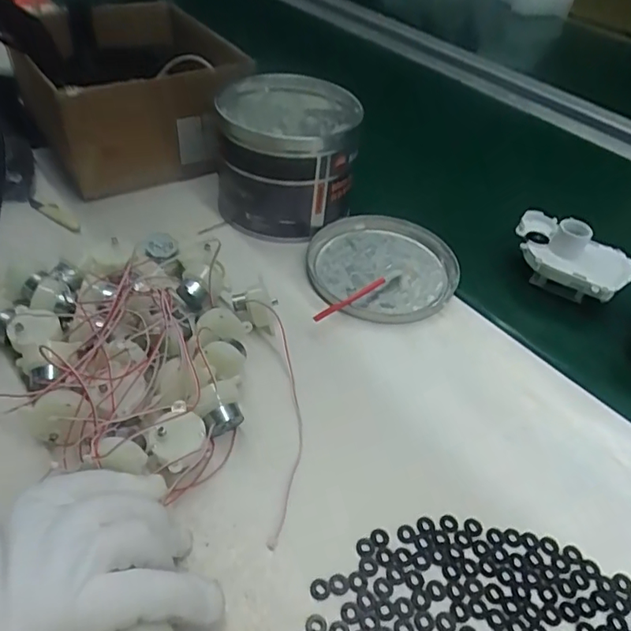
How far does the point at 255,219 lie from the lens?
481 mm

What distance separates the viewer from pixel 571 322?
1.567 feet

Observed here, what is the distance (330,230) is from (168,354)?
212mm

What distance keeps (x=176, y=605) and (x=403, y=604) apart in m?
0.117

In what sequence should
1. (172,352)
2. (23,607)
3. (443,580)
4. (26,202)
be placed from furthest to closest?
(26,202) → (172,352) → (443,580) → (23,607)

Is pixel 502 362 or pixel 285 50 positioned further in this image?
pixel 285 50

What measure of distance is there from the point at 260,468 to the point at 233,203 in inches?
10.18

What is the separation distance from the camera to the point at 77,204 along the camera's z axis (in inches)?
19.38

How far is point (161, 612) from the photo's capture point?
235 mm

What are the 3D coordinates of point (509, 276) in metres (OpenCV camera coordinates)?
(0.182, -0.037, 0.501)

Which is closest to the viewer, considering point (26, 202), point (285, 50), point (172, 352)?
point (172, 352)

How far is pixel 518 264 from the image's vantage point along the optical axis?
1.623 ft

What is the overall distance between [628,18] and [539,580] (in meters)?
1.288

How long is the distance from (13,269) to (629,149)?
0.744 metres

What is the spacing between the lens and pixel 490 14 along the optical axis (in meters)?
1.251

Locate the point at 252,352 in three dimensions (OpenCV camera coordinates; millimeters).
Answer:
(-46, 26, 386)

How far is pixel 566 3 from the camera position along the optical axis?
120.5 centimetres

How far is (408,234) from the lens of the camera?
1.702 ft

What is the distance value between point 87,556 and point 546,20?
1.418 meters

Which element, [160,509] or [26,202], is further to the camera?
[26,202]

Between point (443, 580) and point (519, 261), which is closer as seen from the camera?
point (443, 580)

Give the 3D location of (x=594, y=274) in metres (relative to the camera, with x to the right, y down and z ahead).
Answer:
(0.235, -0.035, 0.451)

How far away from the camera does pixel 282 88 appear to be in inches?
20.56
